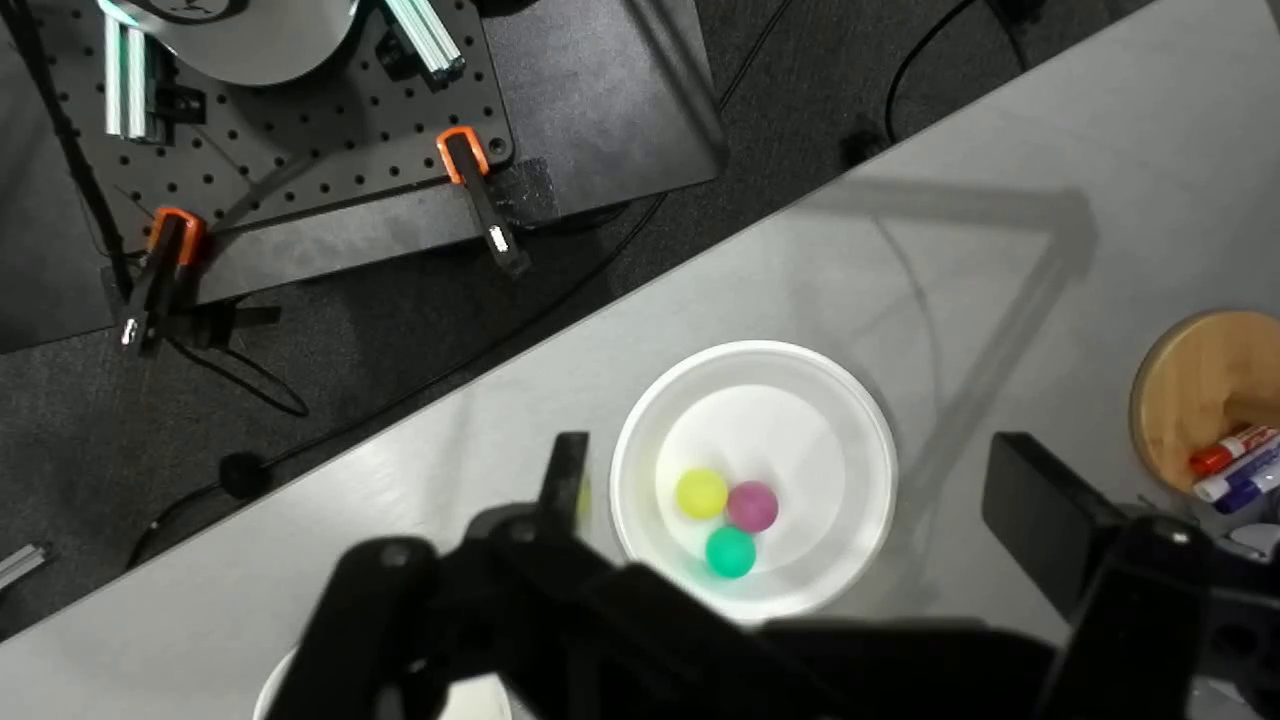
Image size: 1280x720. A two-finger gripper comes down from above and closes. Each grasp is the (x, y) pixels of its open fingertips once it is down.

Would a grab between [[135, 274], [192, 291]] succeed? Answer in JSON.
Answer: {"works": false, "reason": "blocked"}

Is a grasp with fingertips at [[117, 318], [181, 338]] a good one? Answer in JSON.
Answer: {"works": true}

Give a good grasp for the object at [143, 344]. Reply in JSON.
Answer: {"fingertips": [[123, 300], [185, 323]]}

